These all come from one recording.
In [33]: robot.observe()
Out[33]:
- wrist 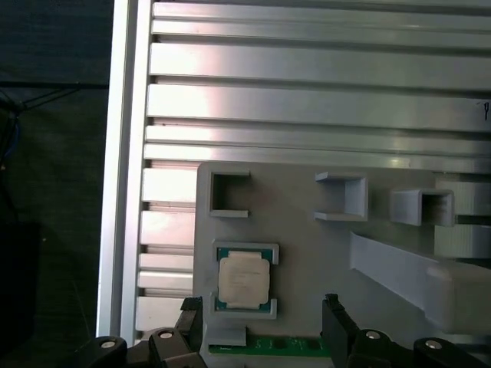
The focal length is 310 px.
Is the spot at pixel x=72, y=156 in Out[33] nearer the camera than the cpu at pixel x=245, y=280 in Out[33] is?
no
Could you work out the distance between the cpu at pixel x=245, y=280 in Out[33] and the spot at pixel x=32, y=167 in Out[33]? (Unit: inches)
48.0
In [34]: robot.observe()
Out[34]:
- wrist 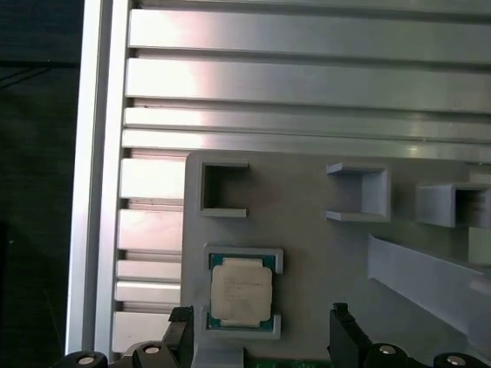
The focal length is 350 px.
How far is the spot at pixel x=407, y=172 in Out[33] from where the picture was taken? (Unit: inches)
10.9
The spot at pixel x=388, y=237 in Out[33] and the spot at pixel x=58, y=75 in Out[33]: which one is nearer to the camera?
spot at pixel x=388, y=237 in Out[33]
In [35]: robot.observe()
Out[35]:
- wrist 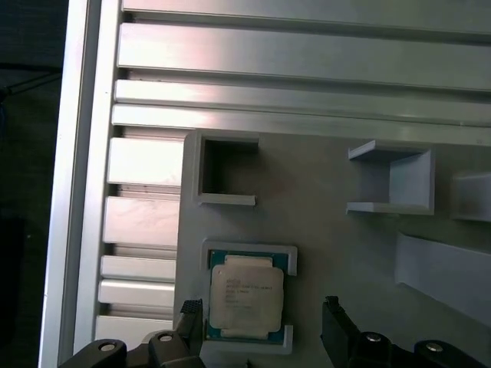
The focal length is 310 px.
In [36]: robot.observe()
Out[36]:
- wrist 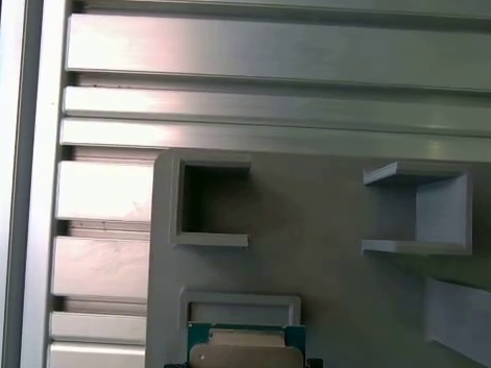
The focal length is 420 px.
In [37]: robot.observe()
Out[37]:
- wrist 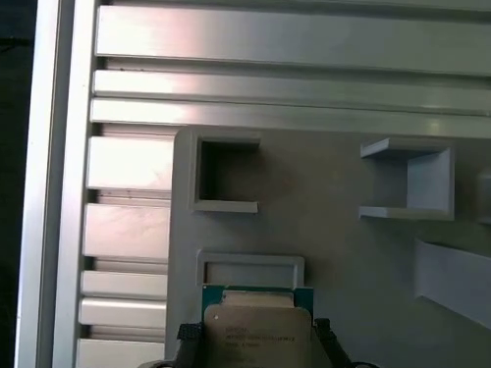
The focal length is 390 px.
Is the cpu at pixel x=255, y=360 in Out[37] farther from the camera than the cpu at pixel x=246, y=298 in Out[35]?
no
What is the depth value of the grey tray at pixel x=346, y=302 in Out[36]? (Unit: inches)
8.2
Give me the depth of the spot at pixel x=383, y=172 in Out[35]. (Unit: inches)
7.8
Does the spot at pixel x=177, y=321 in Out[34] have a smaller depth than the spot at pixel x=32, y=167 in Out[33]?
yes
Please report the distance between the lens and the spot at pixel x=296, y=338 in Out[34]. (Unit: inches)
10.3
